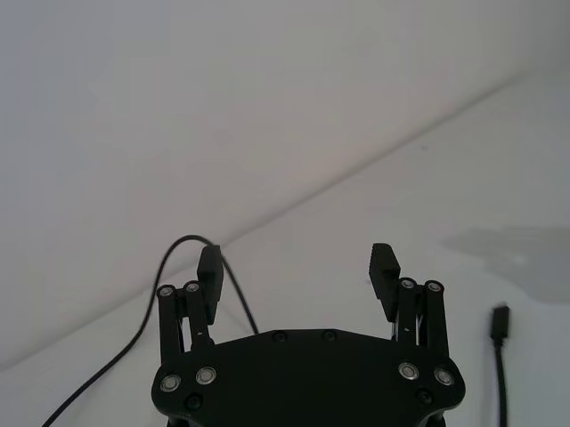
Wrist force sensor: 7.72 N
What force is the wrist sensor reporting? The wrist sensor is reporting 7.72 N.
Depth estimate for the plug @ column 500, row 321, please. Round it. The depth is 27 cm.
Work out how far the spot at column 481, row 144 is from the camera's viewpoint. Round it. 51 cm, roughly.
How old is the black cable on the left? I can't tell the cable's age from a photo.
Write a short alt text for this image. An open black robot gripper near black cables on a pale surface.
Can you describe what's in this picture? A black two-fingered gripper is held open over a plain pale surface beside a pale wall, with a black cable looping on the left and a black cable end on the right.
